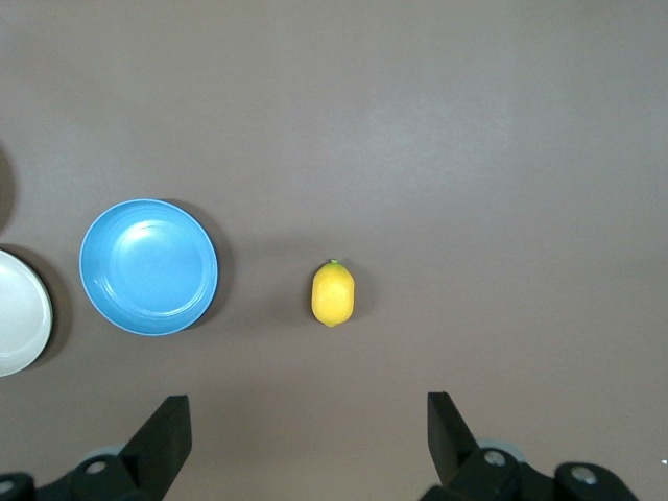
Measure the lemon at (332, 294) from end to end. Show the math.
Real span: about 9.0 cm
Edges: (331, 326), (334, 260)
Apparent span = sqrt((334 - 331)^2 + (326 - 260)^2) = 66 px
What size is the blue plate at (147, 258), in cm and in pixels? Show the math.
Real span: about 19.6 cm
Edges: (79, 267), (217, 267)
Apparent span = 217 - 79 = 138 px
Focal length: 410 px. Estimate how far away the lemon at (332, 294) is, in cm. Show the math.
Depth = focal length * real span / apparent span = 410 * 9.0 / 66 = 55.9 cm
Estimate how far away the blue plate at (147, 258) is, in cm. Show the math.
Depth = focal length * real span / apparent span = 410 * 19.6 / 138 = 58.2 cm
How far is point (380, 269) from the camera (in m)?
0.590
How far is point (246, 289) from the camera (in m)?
0.600
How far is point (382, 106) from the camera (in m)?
0.555
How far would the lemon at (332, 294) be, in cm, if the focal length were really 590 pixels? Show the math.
Depth = focal length * real span / apparent span = 590 * 9.0 / 66 = 80.5 cm
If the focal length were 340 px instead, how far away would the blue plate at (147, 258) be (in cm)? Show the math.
Depth = focal length * real span / apparent span = 340 * 19.6 / 138 = 48.3 cm
